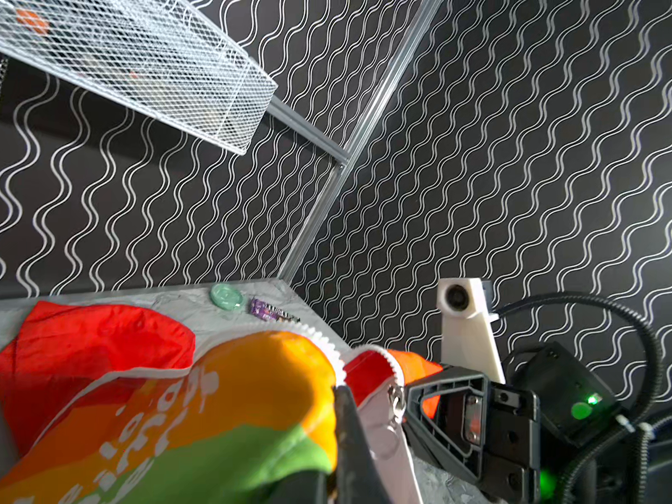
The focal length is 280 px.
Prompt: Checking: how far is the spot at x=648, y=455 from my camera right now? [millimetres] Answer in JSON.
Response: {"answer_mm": 248}

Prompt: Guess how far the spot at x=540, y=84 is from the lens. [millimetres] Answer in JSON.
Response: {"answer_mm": 585}

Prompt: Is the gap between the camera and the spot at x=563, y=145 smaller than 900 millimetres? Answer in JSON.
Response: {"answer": true}

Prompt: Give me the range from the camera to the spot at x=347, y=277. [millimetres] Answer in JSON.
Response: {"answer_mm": 827}

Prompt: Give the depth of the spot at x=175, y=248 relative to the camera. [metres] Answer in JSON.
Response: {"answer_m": 0.563}

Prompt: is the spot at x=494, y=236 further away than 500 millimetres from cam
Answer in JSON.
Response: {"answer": true}

